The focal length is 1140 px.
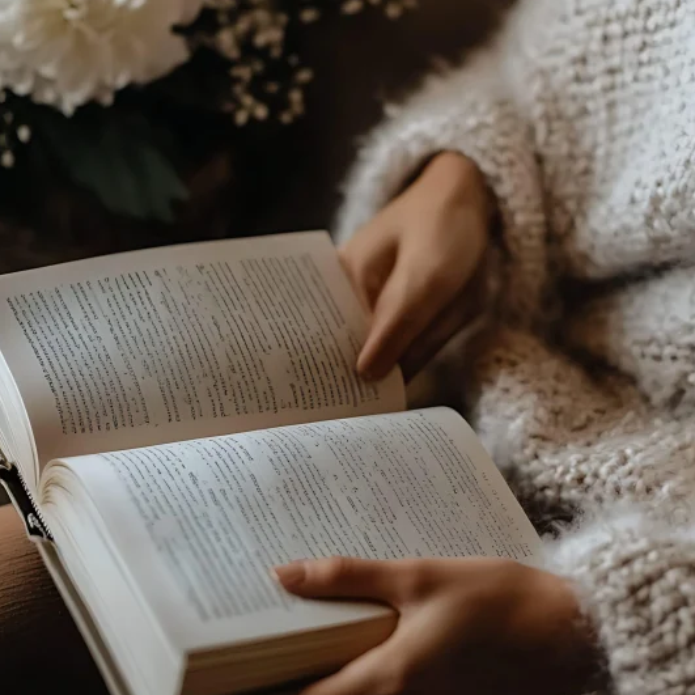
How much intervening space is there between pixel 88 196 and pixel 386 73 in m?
0.34

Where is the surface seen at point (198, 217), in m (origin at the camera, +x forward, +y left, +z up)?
(1.01, 0.13, 0.11)

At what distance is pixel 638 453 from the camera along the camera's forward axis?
2.32 feet

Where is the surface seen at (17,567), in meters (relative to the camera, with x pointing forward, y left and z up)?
(0.73, 0.21, -0.14)

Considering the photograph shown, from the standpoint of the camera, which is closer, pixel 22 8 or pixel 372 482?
pixel 372 482

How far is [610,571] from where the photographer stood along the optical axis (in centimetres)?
58

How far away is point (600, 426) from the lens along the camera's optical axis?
76 cm

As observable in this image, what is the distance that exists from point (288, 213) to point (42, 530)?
1.87 ft

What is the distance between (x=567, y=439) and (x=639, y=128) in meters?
0.22

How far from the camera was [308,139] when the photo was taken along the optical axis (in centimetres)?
113

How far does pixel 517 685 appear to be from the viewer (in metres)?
0.59

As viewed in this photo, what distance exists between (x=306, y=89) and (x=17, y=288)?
497mm

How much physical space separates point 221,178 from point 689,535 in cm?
56

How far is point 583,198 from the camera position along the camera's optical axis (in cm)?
81

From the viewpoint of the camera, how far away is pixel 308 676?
56 cm

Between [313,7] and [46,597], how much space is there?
0.65 meters

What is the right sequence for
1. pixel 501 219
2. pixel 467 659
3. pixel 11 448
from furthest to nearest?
pixel 501 219 → pixel 11 448 → pixel 467 659

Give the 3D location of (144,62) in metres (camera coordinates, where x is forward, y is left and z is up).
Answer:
(0.85, 0.15, 0.21)

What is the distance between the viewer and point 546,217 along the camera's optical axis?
2.76ft

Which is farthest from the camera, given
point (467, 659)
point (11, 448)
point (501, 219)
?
point (501, 219)

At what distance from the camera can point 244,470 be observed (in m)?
0.62

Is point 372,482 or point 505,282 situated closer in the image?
point 372,482
